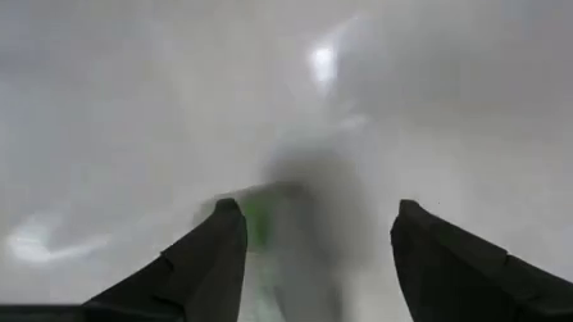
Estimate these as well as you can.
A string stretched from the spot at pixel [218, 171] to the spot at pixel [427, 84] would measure 12 cm.
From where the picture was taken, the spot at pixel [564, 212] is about 18 cm away.
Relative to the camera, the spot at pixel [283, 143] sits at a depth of 21 cm.
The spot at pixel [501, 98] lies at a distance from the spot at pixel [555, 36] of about 3 cm.
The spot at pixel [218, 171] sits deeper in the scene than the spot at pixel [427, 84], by 5 cm.
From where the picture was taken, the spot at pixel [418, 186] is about 19 cm away.
